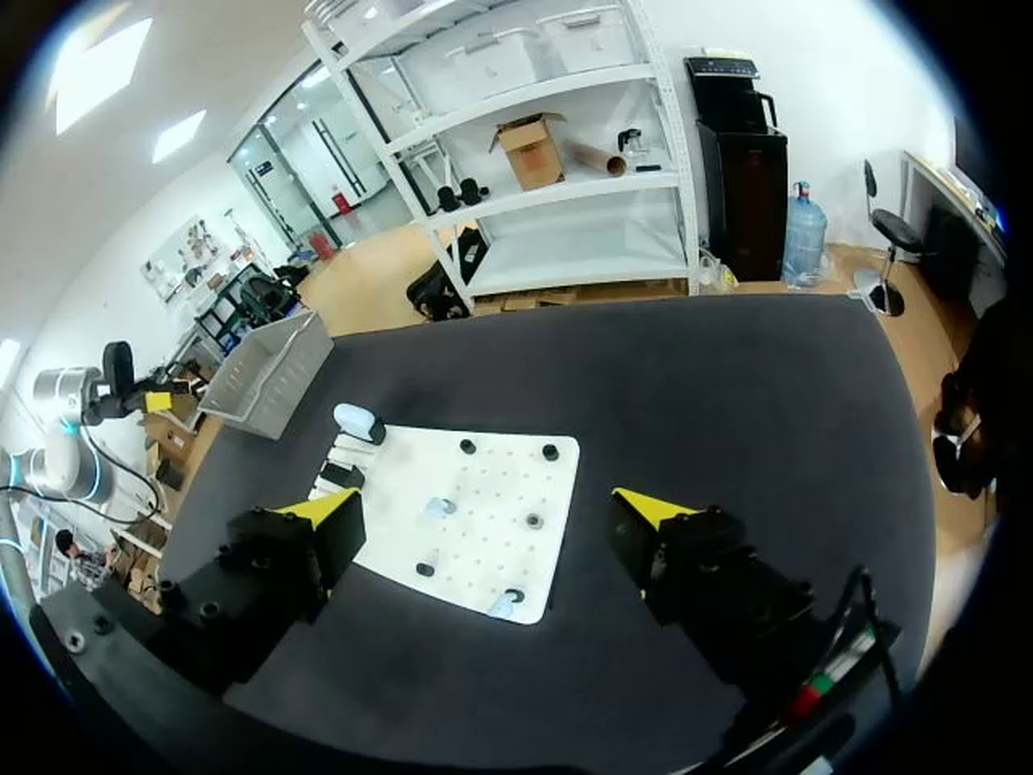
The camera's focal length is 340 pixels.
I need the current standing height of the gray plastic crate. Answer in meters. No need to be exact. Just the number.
0.08
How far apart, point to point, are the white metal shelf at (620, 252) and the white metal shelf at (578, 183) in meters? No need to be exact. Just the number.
0.46
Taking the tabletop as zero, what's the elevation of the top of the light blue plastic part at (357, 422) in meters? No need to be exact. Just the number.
0.05
